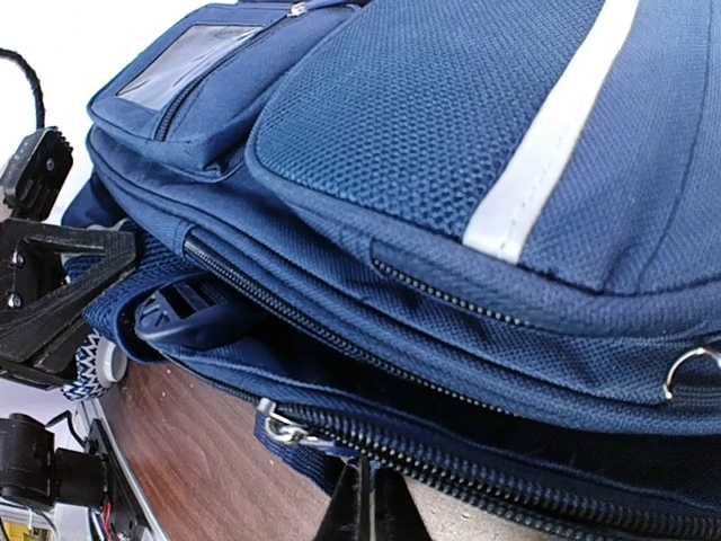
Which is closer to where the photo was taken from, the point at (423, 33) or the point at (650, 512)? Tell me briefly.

Looks like the point at (650, 512).

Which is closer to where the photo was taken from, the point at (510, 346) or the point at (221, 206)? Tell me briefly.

Looks like the point at (510, 346).

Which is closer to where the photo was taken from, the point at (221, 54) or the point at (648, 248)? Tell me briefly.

Looks like the point at (648, 248).

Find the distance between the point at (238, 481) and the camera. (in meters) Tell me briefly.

Approximately 0.219 metres.

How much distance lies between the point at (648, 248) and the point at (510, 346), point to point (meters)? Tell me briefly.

Somewhere around 0.030 metres.

